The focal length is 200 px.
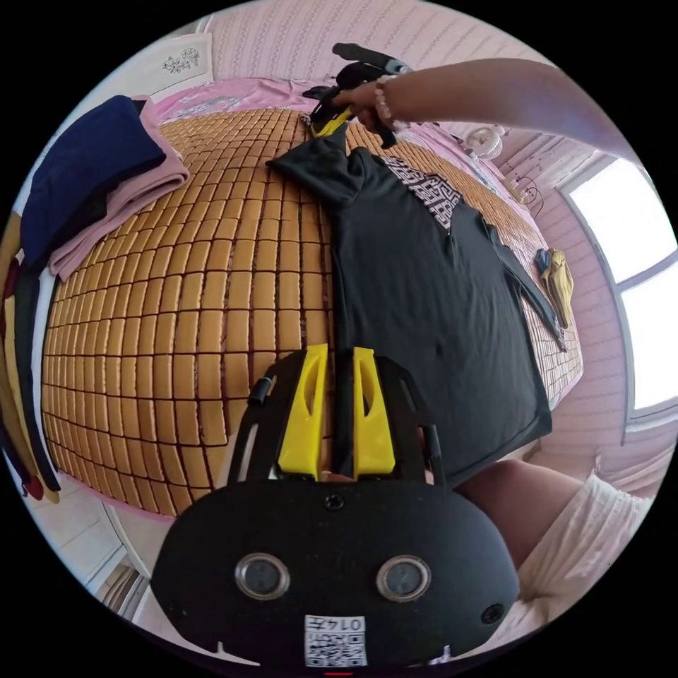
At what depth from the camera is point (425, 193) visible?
0.413m

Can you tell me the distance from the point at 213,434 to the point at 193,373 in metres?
0.076

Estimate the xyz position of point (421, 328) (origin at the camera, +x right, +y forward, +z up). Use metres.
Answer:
(0.130, 0.315, 0.027)

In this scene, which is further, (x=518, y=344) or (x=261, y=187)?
(x=518, y=344)

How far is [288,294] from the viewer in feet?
0.838

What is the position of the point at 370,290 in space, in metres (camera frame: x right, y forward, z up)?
(0.043, 0.296, 0.083)

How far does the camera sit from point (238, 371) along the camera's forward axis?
0.713 feet

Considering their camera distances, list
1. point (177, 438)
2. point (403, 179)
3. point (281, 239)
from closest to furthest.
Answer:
point (177, 438), point (281, 239), point (403, 179)

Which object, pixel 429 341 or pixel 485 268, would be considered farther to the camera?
pixel 485 268

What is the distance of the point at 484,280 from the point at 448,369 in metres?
0.289

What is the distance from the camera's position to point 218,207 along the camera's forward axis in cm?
24.9

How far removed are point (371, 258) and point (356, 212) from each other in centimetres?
10.6

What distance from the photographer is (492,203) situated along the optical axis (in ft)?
2.189

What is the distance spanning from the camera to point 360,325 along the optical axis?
279mm

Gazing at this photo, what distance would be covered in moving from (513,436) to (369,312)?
1.558ft

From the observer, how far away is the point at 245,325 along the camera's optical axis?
0.230 metres

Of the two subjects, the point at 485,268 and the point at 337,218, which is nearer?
the point at 337,218

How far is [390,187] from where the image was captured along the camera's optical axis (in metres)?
0.375

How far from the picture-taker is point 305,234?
284 mm

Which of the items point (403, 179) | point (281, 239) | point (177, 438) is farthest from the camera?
point (403, 179)

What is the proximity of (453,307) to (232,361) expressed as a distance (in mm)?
383

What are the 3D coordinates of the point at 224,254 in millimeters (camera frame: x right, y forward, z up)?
(-167, 237, 128)

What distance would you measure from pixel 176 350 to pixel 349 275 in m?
0.259
